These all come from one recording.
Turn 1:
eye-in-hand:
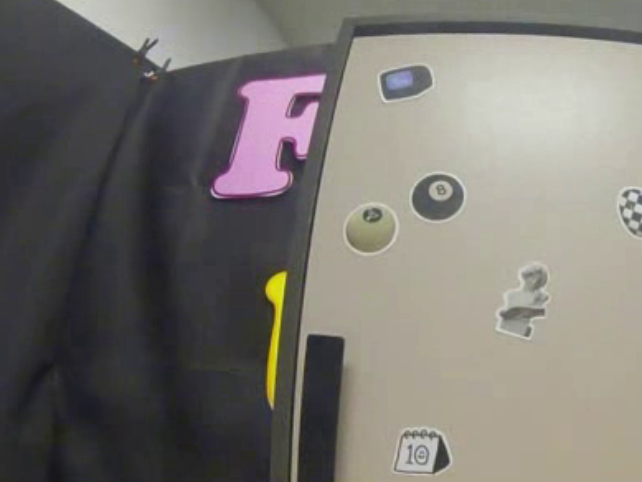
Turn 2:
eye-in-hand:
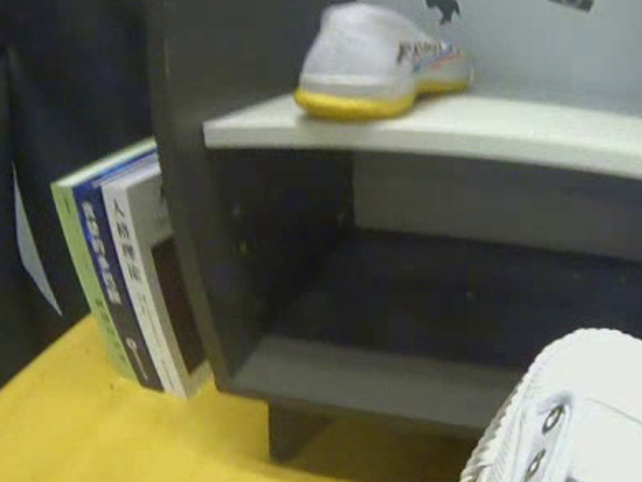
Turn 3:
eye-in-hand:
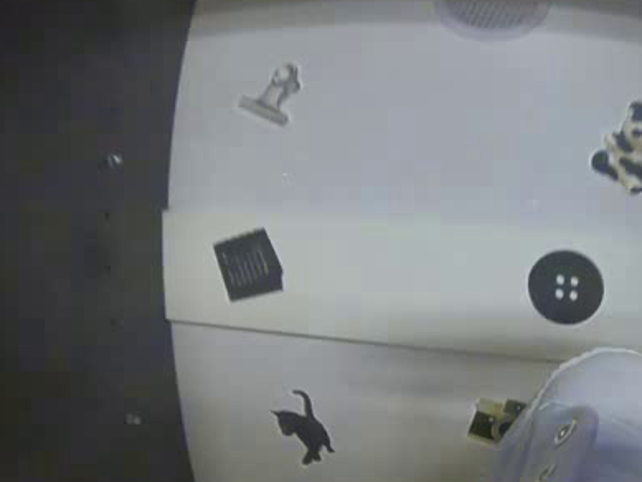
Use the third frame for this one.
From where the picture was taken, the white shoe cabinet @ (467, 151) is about 26 centimetres away.
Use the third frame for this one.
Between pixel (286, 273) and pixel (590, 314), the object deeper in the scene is pixel (286, 273).
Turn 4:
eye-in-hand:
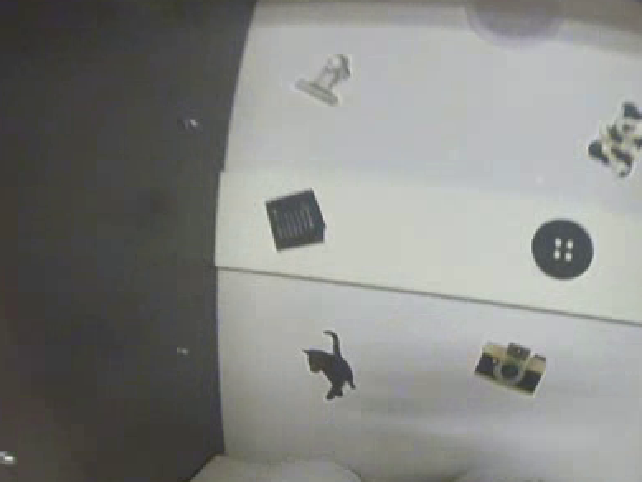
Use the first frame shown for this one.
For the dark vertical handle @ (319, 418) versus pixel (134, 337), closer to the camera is the dark vertical handle @ (319, 418).
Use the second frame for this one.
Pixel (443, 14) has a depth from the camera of 47 centimetres.
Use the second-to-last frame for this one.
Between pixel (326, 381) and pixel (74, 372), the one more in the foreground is pixel (74, 372).
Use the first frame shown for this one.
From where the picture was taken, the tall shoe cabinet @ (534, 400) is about 35 centimetres away.
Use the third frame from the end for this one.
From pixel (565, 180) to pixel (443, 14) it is 22 centimetres.
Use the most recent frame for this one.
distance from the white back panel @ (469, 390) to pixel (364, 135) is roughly 20 centimetres
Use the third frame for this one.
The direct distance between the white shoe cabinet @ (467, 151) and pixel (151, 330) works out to 21 centimetres.
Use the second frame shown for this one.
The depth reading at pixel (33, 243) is 90 centimetres.
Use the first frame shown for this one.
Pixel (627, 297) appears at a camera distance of 34 centimetres.
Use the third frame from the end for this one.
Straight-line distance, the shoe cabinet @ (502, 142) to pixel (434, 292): 23 centimetres.
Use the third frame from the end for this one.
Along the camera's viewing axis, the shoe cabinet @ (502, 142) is 24 centimetres out.
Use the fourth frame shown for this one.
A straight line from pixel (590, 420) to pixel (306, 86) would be 31 centimetres long.
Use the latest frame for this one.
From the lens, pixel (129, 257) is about 28 centimetres away.
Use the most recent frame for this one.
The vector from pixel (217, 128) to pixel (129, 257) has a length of 12 centimetres.
